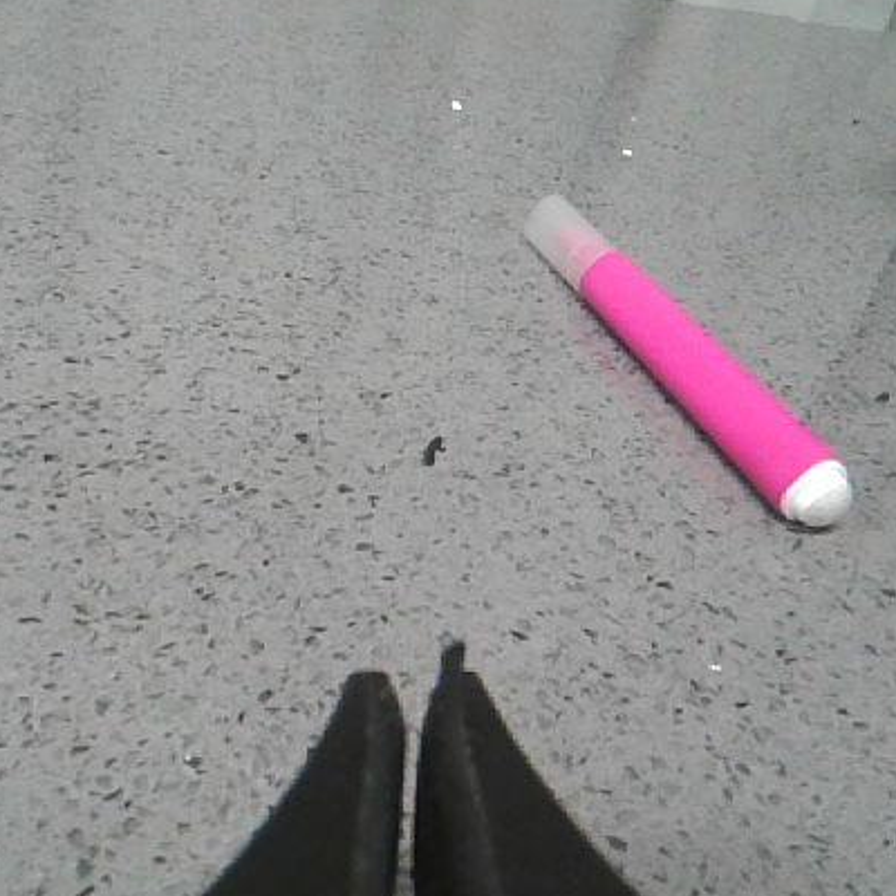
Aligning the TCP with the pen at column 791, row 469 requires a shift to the right.
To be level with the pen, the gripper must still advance 0.111 m.
